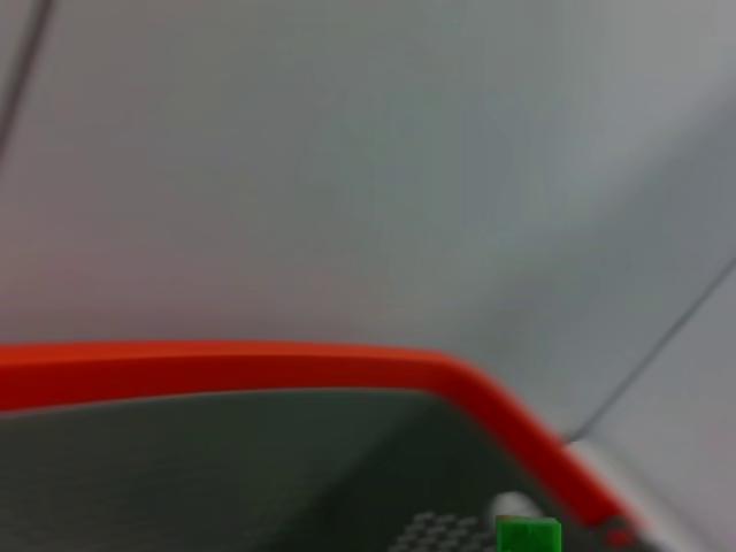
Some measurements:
The camera sees the spot at pixel [506, 240] at a depth of 43.8cm.
Of the spot at pixel [303, 160] and the spot at pixel [186, 105], the one with the larger depth is the spot at pixel [303, 160].
The spot at pixel [541, 76] lies at roughly 34.9cm from the camera.
From where the picture was taken, the spot at pixel [611, 143] is about 43.5cm away.
In camera coordinates, the spot at pixel [76, 147] has a depth of 23.5cm.
From where the picture was taken, the spot at pixel [240, 197] is about 28.8cm away.
The vector from the spot at pixel [303, 160] to the spot at pixel [541, 76] has a length of 13.6cm.
